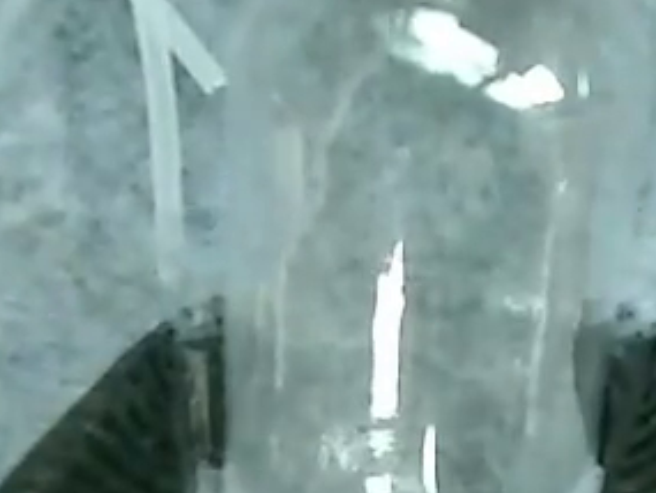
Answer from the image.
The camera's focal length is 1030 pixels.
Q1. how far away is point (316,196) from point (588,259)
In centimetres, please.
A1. 3 centimetres.

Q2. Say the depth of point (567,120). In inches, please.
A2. 4 inches.

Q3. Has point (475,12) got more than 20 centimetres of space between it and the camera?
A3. No.

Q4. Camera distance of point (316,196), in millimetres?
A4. 117 millimetres.

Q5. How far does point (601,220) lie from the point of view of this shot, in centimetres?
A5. 12 centimetres.

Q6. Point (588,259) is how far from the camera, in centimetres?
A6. 12 centimetres.

